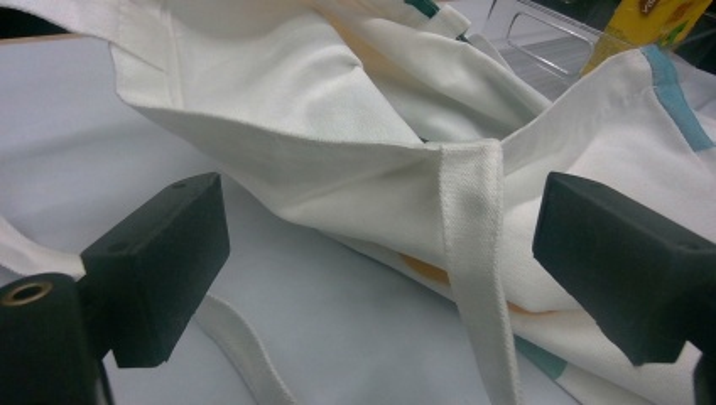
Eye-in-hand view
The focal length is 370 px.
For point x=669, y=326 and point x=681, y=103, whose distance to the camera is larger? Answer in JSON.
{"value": "point x=681, y=103"}

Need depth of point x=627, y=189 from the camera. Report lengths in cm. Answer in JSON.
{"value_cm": 17.1}

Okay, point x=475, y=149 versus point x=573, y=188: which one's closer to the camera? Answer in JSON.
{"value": "point x=573, y=188"}

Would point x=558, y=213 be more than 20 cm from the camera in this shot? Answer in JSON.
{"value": false}

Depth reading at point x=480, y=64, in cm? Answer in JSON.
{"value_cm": 25.4}

